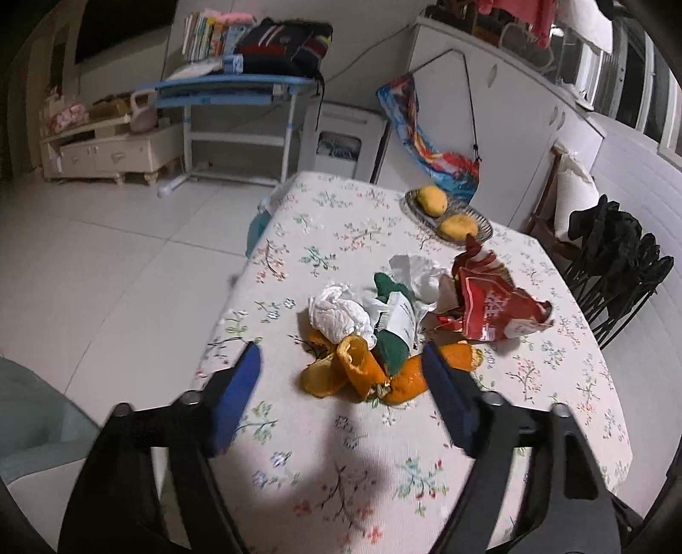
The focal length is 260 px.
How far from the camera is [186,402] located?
67mm

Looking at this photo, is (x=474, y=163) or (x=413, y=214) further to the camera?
(x=474, y=163)

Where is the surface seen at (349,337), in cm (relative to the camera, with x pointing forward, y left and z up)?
(12.7, -0.5, -3.0)

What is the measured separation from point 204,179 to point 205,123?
33.3cm

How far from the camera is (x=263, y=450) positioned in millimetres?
123

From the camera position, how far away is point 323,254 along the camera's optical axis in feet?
0.87

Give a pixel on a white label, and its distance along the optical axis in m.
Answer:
(394, 330), 0.157 m

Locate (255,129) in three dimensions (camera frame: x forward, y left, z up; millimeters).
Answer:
(1175, 442, 776)

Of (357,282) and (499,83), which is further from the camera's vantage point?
(499,83)

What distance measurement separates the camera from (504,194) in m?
1.12

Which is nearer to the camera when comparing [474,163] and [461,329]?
[461,329]

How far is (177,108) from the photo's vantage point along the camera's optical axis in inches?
40.44

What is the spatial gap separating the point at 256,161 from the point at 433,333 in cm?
142.6

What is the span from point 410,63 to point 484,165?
583 millimetres

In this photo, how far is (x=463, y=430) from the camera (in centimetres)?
6.5

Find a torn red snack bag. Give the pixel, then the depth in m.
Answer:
(495, 307), 0.207 m

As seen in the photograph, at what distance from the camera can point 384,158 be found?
109.8 centimetres

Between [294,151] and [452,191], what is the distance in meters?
0.78

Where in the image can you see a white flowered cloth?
[341, 222]

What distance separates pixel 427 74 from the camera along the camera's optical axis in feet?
2.65

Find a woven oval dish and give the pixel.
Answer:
(478, 217)
